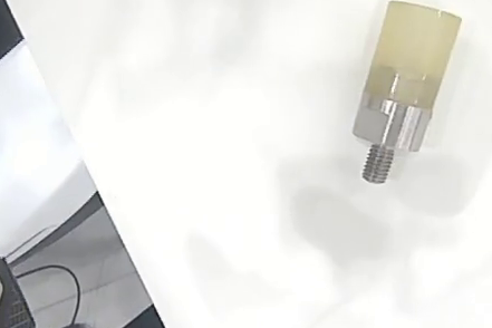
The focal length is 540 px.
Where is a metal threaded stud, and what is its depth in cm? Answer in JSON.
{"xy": [406, 86], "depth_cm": 18.6}
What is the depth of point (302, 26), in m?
0.207
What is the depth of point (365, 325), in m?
0.235
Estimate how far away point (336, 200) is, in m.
0.223
